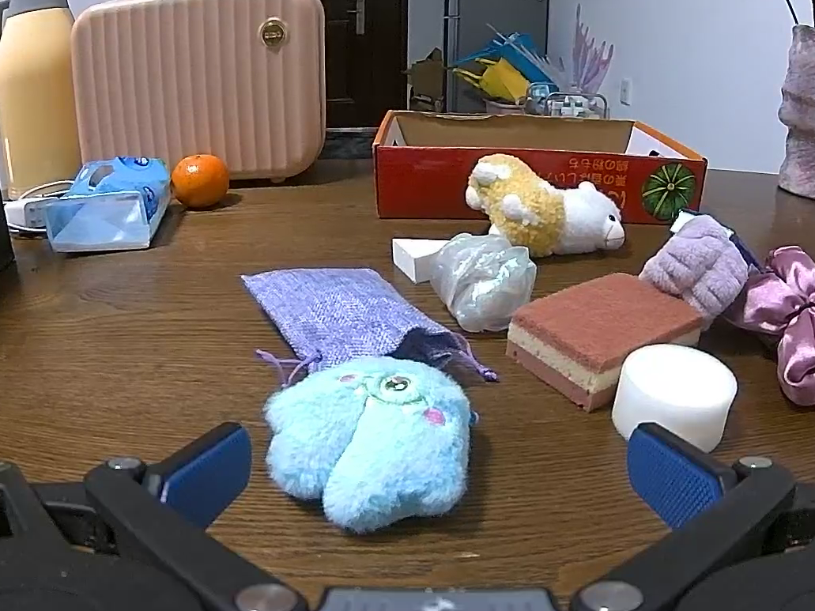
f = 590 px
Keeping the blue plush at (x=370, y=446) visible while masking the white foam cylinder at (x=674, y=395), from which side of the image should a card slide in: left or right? right
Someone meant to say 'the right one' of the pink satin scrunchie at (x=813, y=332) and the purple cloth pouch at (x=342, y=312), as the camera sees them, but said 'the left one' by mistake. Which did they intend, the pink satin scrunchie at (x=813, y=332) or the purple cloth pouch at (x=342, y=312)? the pink satin scrunchie
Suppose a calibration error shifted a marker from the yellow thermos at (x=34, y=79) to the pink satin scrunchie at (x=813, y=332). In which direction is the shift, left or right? right
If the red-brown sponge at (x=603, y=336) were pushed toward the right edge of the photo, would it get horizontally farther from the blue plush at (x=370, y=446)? yes
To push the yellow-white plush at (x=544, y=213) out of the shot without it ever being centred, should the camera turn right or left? left
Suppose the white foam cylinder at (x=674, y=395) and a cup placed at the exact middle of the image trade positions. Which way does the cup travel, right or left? right
